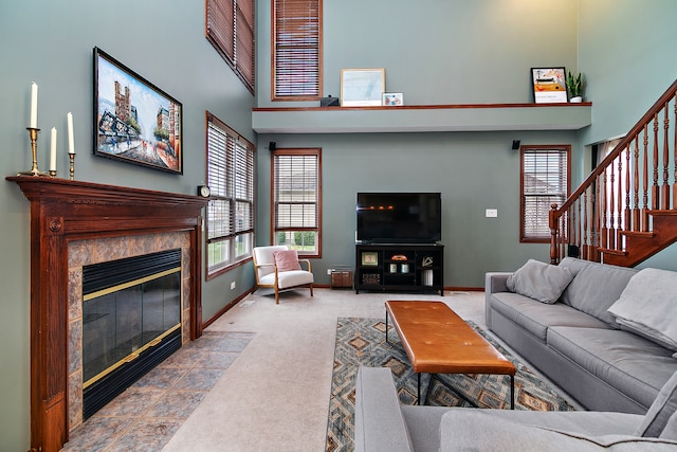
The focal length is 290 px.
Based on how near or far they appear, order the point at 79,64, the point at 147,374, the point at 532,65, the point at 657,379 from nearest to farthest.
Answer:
1. the point at 657,379
2. the point at 79,64
3. the point at 147,374
4. the point at 532,65

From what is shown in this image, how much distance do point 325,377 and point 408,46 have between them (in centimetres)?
521

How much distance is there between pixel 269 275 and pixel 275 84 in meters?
3.29

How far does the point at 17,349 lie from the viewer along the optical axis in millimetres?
1445

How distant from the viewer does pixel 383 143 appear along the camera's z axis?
203 inches

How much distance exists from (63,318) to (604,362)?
10.1 ft

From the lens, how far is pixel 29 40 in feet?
4.90

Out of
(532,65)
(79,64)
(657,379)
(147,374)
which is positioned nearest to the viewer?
(657,379)

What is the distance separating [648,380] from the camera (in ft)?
4.96

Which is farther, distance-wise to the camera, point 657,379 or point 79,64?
point 79,64

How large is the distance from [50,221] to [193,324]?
1.78 metres

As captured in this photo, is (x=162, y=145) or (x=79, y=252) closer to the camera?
(x=79, y=252)

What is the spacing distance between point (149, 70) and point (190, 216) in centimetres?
128

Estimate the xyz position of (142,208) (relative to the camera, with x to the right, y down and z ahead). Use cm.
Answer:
(-148, -14, 222)

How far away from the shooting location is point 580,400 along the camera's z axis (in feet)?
6.32

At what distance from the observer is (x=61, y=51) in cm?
167

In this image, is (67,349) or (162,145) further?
(162,145)

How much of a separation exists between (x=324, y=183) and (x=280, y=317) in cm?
248

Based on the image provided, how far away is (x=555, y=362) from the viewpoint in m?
2.15

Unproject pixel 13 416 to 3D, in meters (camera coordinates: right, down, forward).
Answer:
(-1.58, 0.92, 1.43)

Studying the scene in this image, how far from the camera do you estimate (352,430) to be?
5.63 feet

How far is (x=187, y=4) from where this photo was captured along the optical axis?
293 cm

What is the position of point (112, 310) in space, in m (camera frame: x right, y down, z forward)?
(-1.56, 0.58, 2.03)
